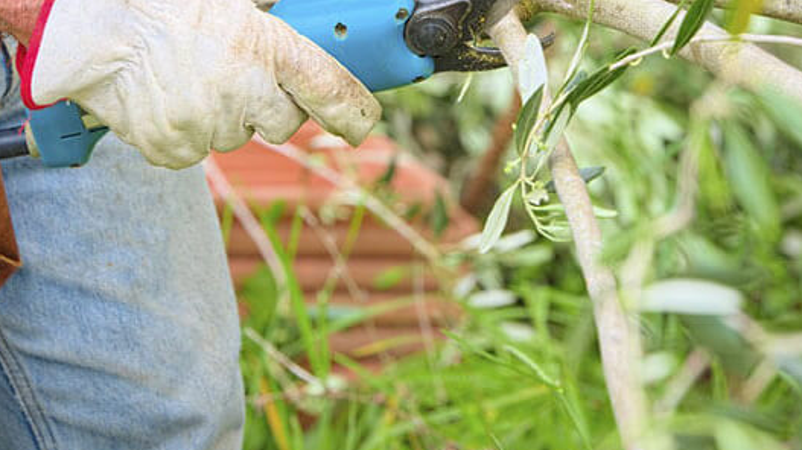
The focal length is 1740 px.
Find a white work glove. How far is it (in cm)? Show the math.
Position in the image: (181, 53)
Endpoints: (44, 8), (376, 117)
Size in the image = sqrt((376 - 44)^2 + (117 - 8)^2) = 349 px
True size ≈ 19.7 cm
Distance = focal length * true size / size in the image = 1740 * 19.7 / 349 = 98.2 cm
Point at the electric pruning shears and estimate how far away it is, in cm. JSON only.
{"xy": [69, 134], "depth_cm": 101.3}
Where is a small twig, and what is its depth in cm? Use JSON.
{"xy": [761, 38], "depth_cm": 90.3}
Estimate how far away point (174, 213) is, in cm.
114.6
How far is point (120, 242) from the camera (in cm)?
111.8
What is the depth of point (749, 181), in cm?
78.3
